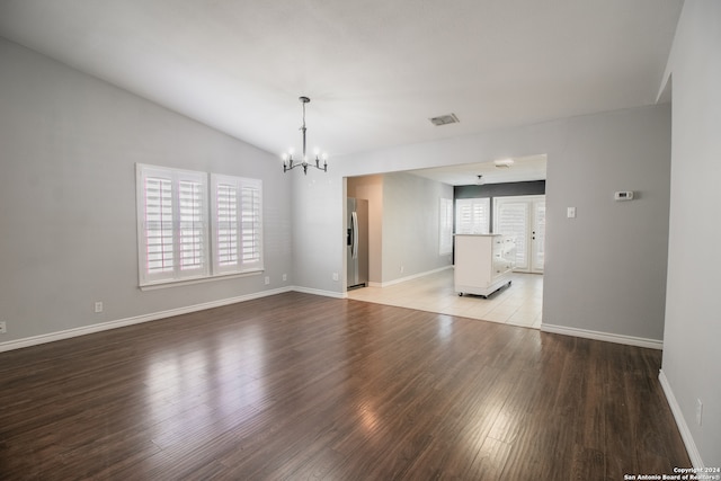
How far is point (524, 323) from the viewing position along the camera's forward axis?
175 inches

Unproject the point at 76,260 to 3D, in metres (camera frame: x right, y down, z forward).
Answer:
(-3.51, 0.25, 4.01)

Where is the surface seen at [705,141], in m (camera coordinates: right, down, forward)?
(1.90, -0.55, 1.79)

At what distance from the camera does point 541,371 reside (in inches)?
118

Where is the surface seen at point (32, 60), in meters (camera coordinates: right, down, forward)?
(-3.74, -2.05, 3.70)

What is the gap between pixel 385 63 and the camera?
3.21 meters

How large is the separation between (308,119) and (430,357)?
3652 mm

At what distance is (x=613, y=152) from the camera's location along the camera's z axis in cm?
373

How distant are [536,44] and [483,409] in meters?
2.96

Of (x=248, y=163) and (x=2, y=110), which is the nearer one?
(x=2, y=110)

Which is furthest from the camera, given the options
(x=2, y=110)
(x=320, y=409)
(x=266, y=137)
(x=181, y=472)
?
(x=266, y=137)

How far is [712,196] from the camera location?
65.4 inches

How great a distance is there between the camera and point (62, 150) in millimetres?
3896

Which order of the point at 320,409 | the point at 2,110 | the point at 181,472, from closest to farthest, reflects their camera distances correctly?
the point at 181,472 → the point at 320,409 → the point at 2,110

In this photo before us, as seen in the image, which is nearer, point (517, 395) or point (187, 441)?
point (187, 441)

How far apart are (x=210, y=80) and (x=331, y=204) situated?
2.90 metres

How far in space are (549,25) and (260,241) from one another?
17.0 ft

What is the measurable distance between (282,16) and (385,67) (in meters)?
1.07

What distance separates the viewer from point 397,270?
7695mm

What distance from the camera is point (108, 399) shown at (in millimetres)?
2537

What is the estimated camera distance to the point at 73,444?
200 cm

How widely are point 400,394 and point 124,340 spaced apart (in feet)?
11.0

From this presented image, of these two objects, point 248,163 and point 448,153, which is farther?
point 248,163
